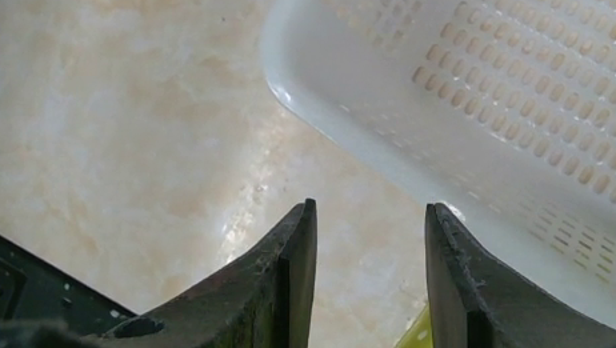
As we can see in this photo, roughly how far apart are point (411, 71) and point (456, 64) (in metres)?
0.028

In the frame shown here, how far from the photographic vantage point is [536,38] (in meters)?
0.318

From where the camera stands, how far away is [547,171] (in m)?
0.311

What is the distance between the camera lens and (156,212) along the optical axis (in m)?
0.418

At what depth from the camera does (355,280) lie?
1.177ft

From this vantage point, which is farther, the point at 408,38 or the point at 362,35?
the point at 408,38

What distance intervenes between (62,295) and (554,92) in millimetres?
363

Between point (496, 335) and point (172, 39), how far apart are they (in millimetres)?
392

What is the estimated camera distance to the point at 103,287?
43.1 cm

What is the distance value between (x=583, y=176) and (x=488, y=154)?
0.054 metres

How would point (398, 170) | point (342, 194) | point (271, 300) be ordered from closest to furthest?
point (271, 300) → point (398, 170) → point (342, 194)

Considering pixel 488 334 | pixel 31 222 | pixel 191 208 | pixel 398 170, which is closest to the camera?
pixel 488 334

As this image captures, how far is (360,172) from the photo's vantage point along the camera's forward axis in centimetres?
36.1

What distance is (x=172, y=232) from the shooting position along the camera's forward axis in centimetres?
41.2

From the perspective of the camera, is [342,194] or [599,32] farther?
[342,194]

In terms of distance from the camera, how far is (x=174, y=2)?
425mm

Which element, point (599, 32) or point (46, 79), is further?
point (46, 79)

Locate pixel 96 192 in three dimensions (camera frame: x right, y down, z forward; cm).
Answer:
(-14.9, 1.2, 43.9)

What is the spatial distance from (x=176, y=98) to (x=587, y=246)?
288mm

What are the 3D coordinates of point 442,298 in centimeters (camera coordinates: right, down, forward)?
(2.5, 2.3, 10.6)

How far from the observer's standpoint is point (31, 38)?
18.66 inches

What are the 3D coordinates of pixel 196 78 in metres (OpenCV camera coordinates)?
(-0.076, -0.068, 0.413)

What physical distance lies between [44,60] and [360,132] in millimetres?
318
